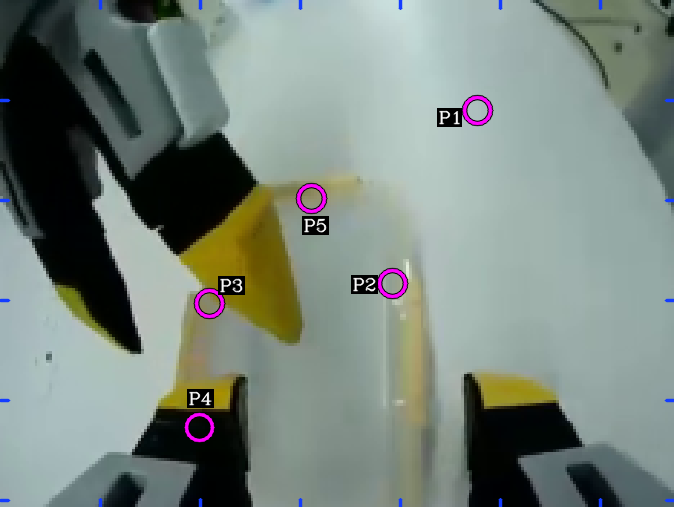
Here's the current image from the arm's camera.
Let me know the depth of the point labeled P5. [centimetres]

27.7cm

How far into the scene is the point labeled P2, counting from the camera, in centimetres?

22.6cm

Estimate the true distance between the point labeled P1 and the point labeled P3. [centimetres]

27.1cm

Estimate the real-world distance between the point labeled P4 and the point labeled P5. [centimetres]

21.8cm

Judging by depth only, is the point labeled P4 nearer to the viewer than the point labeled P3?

Yep

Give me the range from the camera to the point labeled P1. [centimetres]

26.9cm

